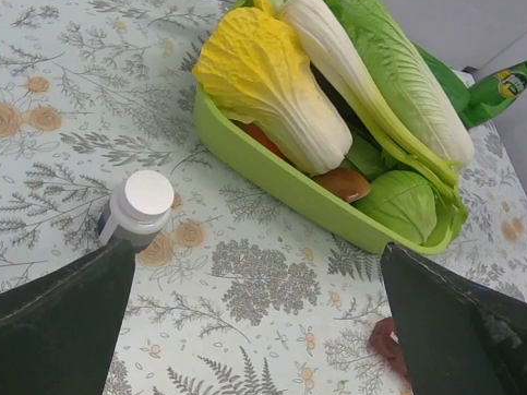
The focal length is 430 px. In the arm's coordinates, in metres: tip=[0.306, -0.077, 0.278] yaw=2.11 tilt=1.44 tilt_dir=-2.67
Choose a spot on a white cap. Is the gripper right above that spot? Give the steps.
White cap: pixel (147, 191)
Spot straight below the gripper: (102, 366)
Error right in the picture ≈ -0.008 m, after correcting for the viewing angle (in raw pixels, the point is right of the landing spot)
Error up in the picture ≈ 0.114 m
Picture right, in the arm's axes = (cos(yaw), sin(yaw)) = (cos(2.11), sin(2.11)) = (-0.513, 0.858)
Picture up, in the arm's axes = (-sin(yaw), cos(yaw)) = (-0.858, -0.513)
Move = error right · picture right + error up · picture up = -0.008 · (-0.513, 0.858) + 0.114 · (-0.858, -0.513) = (-0.094, -0.065) m
Target = tip + move = (0.306, -0.077) + (-0.094, -0.065) = (0.212, -0.142) m
Distance to move = √((-0.094)² + (-0.065)²) = 0.114 m
Lined up (within 0.02 m)? 0.114 ≥ 0.02, so no
